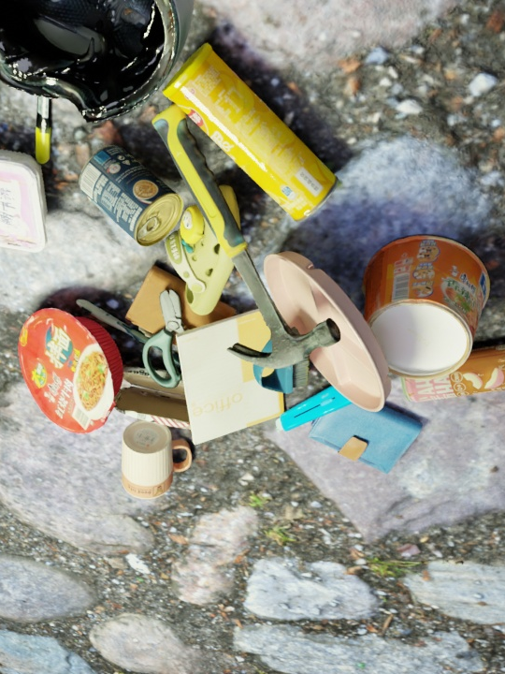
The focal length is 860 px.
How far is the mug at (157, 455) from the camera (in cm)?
138.0
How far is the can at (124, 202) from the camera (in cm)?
103.0
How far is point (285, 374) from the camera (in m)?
1.113
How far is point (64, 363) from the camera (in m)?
1.228
